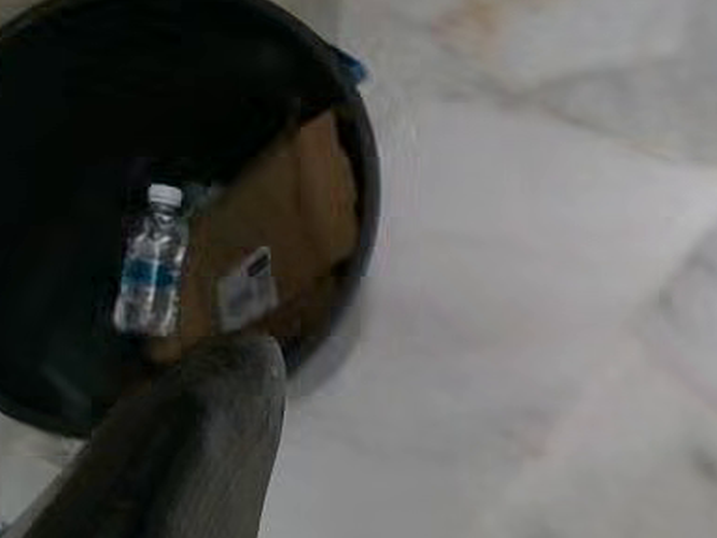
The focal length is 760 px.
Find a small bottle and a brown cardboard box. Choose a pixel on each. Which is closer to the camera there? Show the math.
Small bottle: at (148, 296), depth ≈ 64.8 cm
Brown cardboard box: at (294, 202), depth ≈ 53.8 cm
Compare the depths: 53.8 < 64.8
Closer to the camera: brown cardboard box
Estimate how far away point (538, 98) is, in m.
0.73
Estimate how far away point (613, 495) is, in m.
0.65
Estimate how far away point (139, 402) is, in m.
0.07
